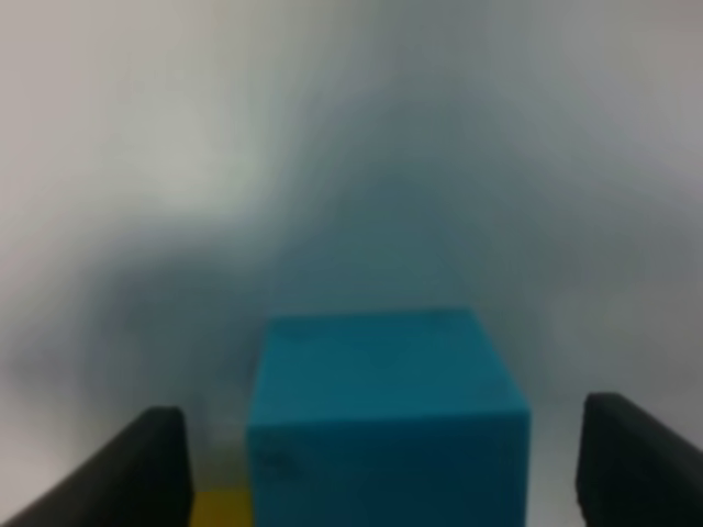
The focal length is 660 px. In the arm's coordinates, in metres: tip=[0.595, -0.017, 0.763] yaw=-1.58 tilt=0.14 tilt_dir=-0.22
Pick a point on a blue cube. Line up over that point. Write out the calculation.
Blue cube: at (389, 419)
Where the gripper would land: (374, 437)
Error right in the picture ≈ 0.001 m
Error up in the picture ≈ 0.014 m
Picture right, in the arm's axes = (cos(yaw), sin(yaw)) = (cos(-1.58), sin(-1.58)) = (-0.009, -1.000)
Picture up, in the arm's axes = (-sin(yaw), cos(yaw)) = (1.000, -0.009)
Move = error right × picture right + error up × picture up = 0.001 × (-0.009, -1.000) + 0.014 × (1.000, -0.009) = (0.014, -0.001) m
New position = tip + move = (0.595, -0.017) + (0.014, -0.001) = (0.609, -0.018) m
Length of the move = √(0.014² + (-0.001)²) = 0.014 m
Lined up already (within 0.02 m)? 0.014 < 0.02, so yes
